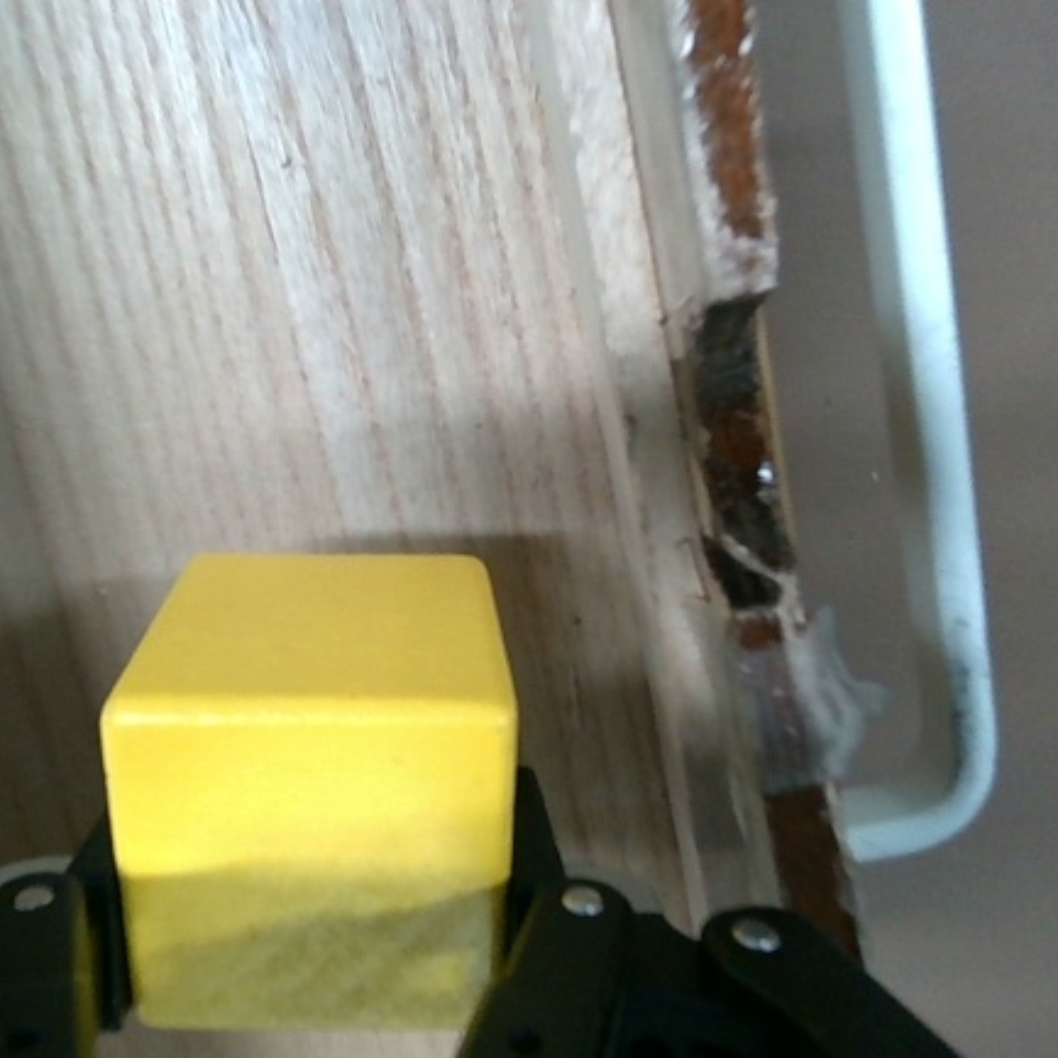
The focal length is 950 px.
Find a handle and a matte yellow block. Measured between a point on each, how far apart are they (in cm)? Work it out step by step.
Handle: pixel (902, 814), depth ≈ 15.8 cm
Matte yellow block: pixel (311, 709), depth ≈ 10.8 cm
Gap across the image ≈ 10.0 cm
Depth gap = 15.8 - 10.8 = 5.0 cm
Distance = sqrt(gap across the image^2 + depth gap^2) = sqrt(10.0^2 + 5.0^2) = 11.2 cm
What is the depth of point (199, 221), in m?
0.191
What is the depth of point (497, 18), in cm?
17.7
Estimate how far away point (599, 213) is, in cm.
13.4
